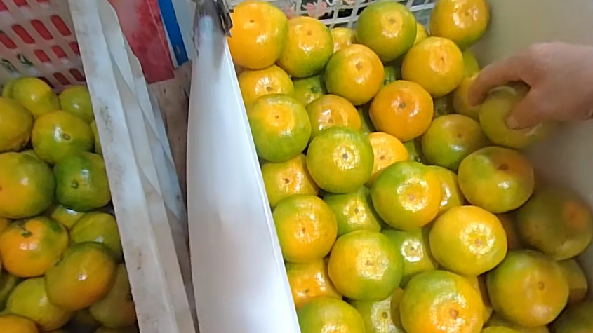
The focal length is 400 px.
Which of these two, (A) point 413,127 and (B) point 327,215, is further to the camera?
(A) point 413,127

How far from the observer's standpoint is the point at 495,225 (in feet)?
1.200

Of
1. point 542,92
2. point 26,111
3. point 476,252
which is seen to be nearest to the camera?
point 542,92

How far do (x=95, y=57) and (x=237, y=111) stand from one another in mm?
100

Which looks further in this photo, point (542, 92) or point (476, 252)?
point (476, 252)

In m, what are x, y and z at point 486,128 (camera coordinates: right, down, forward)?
(0.190, -0.037, 0.411)

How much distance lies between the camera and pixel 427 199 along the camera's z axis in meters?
0.373

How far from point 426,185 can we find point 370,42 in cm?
18.4

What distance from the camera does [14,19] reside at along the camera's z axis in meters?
0.416

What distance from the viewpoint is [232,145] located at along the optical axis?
0.900 ft

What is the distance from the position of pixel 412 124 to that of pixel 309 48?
13.9 centimetres

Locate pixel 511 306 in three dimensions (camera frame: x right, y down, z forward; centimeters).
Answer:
(19.2, 12.6, 36.2)

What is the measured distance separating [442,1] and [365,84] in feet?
0.492

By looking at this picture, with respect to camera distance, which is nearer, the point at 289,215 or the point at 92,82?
the point at 92,82

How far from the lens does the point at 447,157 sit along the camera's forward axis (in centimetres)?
43.3

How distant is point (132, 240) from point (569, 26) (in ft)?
1.378

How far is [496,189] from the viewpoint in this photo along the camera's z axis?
0.381 meters

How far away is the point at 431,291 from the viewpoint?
0.339m

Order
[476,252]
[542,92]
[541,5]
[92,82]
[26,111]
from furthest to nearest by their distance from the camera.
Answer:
[26,111] > [541,5] > [476,252] > [542,92] > [92,82]

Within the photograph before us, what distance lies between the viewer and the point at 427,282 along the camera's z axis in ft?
1.139

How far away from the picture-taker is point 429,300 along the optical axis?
0.339m

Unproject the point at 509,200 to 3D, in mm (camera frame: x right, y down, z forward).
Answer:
(199, 33, 383)

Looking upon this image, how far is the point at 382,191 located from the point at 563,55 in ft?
0.565
